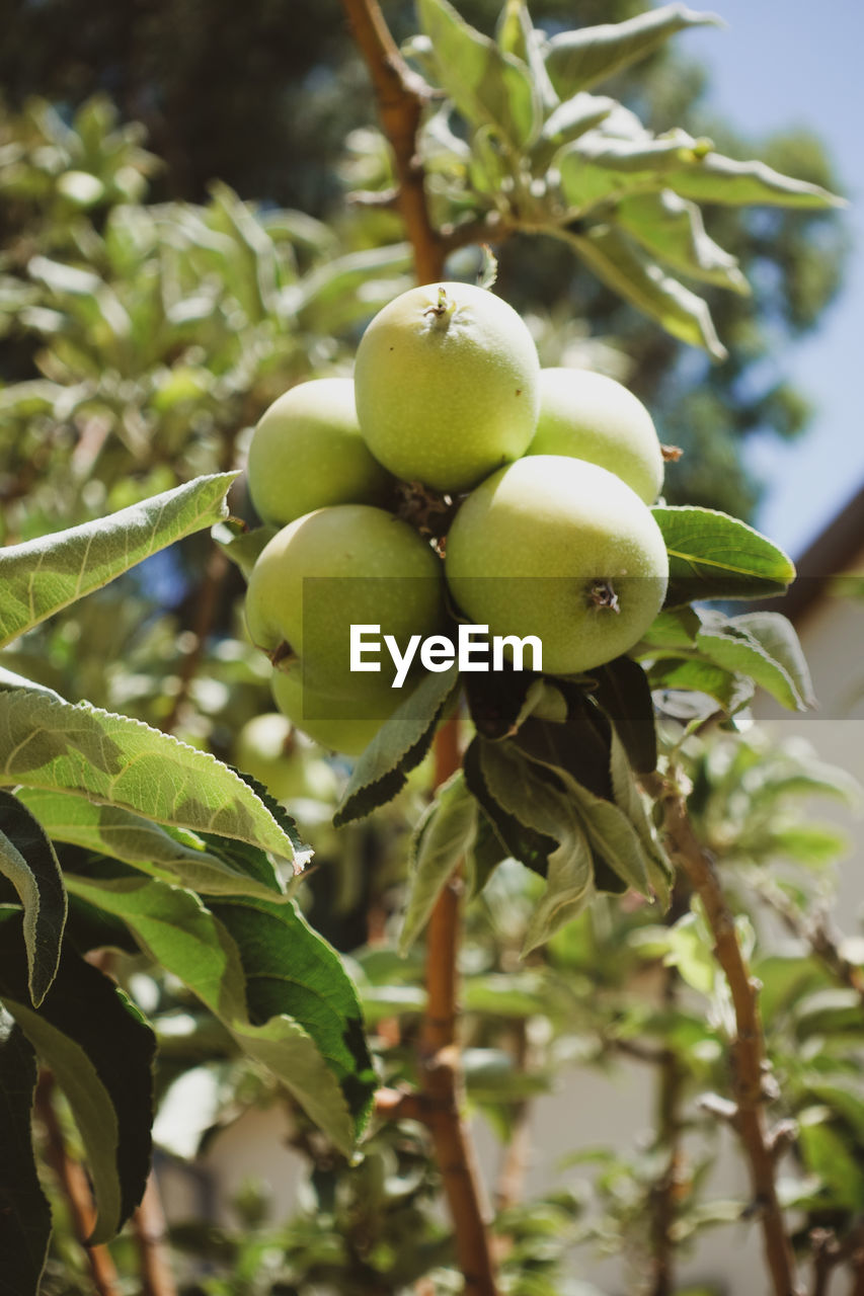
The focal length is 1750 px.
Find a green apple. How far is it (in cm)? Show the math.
Pixel: (559, 559)
Opposite edges: (463, 504), (652, 619)
Apparent size = sqrt((652 - 463)**2 + (619 - 504)**2) = 221 px
Actual size ~ 5.6 cm
Depth = focal length * actual size / apparent size = 1750 * 5.6 / 221 = 44.3 cm
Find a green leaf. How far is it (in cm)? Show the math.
Pixel: (272, 988)
Opposite edges: (70, 874), (369, 1091)
Apparent size = sqrt((369 - 70)**2 + (1091 - 874)**2) = 369 px
Actual size ~ 10.3 cm
Depth = focal length * actual size / apparent size = 1750 * 10.3 / 369 = 48.8 cm
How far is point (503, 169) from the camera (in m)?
0.66
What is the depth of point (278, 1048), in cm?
48.4
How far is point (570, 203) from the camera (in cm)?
65.4
